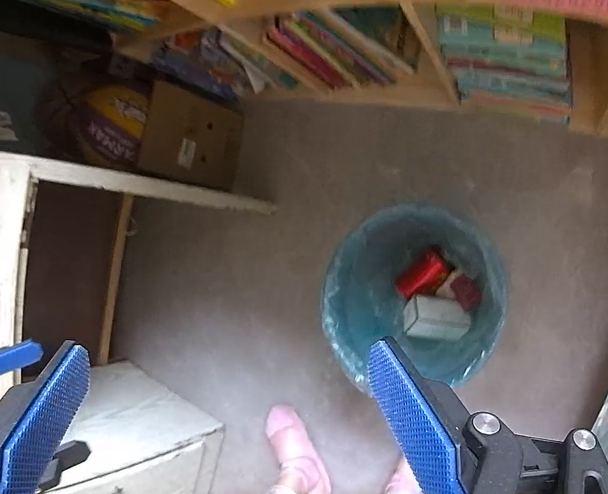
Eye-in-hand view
Compared to the spot at pixel x=320, y=316, how much farther from the lens is the spot at pixel x=126, y=213 (m)?
0.242 metres.
Could you estimate how far the spot at pixel x=479, y=204 is from the camera (m)?
0.691 metres.
Checking: how far is the spot at pixel x=207, y=327 from my camera right now (m)?
0.988 metres.
Which has the lower depth value, the spot at pixel x=271, y=435 or the spot at pixel x=361, y=366?
The spot at pixel x=361, y=366.
What's the length of the vector from the spot at pixel x=126, y=213 to the spot at pixel x=361, y=366 (m)?
0.880 metres.
Using depth, how far is the spot at pixel x=299, y=92 from the spot at pixel x=320, y=316 (m)?
0.516 metres.
